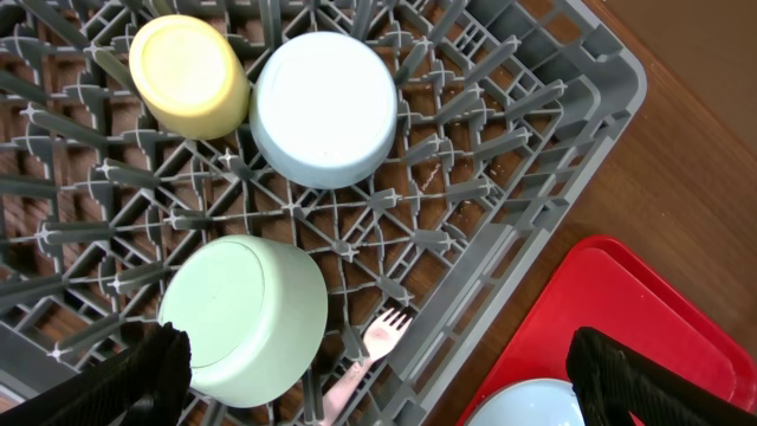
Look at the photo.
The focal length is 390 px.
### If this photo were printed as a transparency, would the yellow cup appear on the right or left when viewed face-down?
right

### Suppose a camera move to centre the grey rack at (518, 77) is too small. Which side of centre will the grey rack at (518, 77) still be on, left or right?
right

